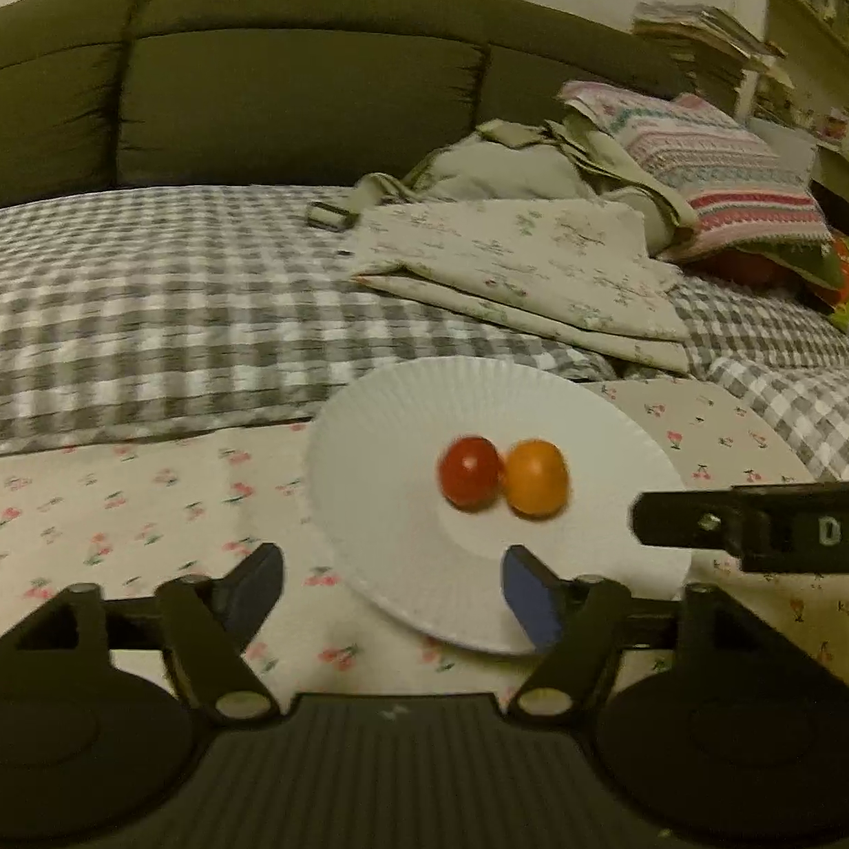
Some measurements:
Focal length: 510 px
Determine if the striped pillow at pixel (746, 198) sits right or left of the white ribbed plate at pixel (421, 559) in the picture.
right
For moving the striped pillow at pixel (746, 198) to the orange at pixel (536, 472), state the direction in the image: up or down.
down
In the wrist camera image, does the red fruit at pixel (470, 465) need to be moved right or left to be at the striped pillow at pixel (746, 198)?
right
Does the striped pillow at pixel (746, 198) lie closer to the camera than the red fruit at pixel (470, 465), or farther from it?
farther
